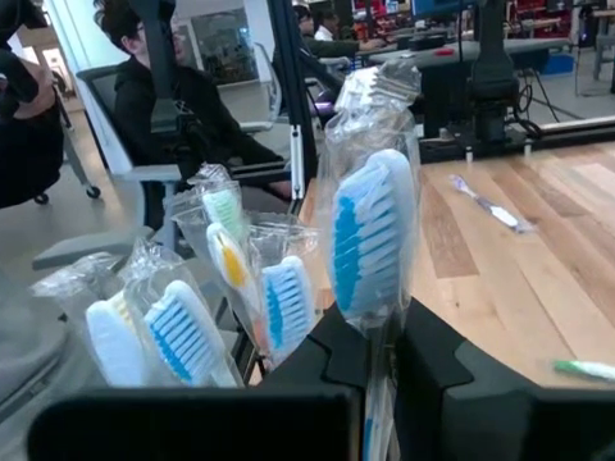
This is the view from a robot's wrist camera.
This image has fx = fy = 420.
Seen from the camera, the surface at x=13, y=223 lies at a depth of 3525 millimetres.
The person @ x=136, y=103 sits 1315 millimetres from the camera.
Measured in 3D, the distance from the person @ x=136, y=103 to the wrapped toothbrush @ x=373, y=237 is 1407 millimetres.
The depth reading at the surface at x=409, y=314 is 83 millimetres.
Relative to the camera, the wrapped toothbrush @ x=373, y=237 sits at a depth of 75 millimetres.
